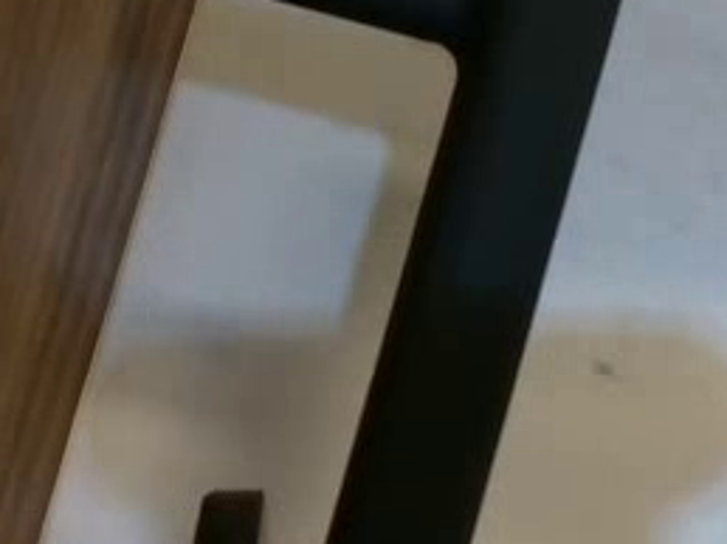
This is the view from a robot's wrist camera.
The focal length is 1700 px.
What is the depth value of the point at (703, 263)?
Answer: It's about 24.5 cm away.
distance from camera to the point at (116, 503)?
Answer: It's roughly 24.9 cm from the lens.
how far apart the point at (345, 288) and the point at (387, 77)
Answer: I'd say 3.2 cm.
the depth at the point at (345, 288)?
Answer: About 25.0 cm.
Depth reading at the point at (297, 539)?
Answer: Around 24.7 cm.
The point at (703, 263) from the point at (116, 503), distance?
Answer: Estimated: 9.2 cm.
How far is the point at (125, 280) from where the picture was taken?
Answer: Estimated at 25.2 cm.
